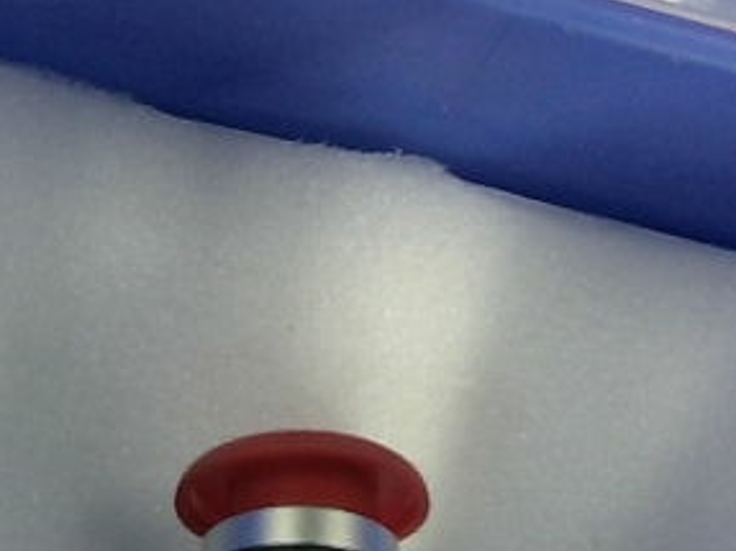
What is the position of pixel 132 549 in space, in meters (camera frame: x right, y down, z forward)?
(-0.039, 0.046, 0.193)

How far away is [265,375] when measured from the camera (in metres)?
0.194

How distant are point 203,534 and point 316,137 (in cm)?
6.7

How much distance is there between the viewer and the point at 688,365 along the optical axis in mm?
204

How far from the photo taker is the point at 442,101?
0.181 metres

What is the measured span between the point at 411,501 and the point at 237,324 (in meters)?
0.041

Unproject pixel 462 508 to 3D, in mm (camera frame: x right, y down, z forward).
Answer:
(16, 40, 201)

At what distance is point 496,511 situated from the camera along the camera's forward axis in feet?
0.663

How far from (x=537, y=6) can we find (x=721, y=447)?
0.088 metres

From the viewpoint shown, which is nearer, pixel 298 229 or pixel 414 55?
pixel 414 55

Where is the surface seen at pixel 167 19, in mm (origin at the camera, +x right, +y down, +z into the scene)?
(-28, -36, 171)

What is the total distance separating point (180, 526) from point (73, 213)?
0.179ft

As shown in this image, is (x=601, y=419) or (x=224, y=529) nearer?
(x=224, y=529)

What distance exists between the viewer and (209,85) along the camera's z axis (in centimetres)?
18.5

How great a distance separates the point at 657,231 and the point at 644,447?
3.6 centimetres

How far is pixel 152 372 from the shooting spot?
191 millimetres

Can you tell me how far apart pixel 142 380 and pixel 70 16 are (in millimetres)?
58

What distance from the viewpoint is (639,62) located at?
6.56 inches

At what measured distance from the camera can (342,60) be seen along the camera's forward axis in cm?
17.5

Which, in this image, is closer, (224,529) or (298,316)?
(224,529)

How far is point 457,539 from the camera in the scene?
0.202m
